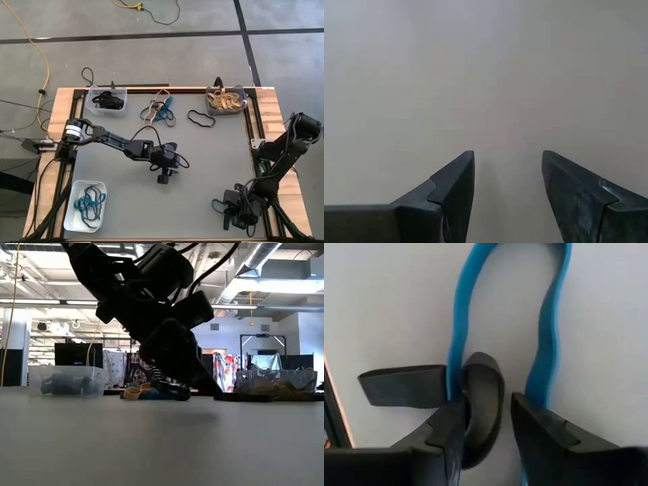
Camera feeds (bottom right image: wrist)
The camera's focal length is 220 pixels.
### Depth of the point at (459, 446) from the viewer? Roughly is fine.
Along the camera's viewing axis, the point at (459, 446) is 0.09 meters out.

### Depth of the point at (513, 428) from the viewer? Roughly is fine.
Along the camera's viewing axis, the point at (513, 428) is 0.11 meters out.

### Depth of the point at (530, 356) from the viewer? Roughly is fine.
Along the camera's viewing axis, the point at (530, 356) is 0.10 meters out.

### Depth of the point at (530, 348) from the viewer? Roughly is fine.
Along the camera's viewing axis, the point at (530, 348) is 0.10 meters out.

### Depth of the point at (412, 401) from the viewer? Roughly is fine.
Along the camera's viewing axis, the point at (412, 401) is 0.12 meters out.

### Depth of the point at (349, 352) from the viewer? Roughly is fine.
Along the camera's viewing axis, the point at (349, 352) is 0.14 meters out.

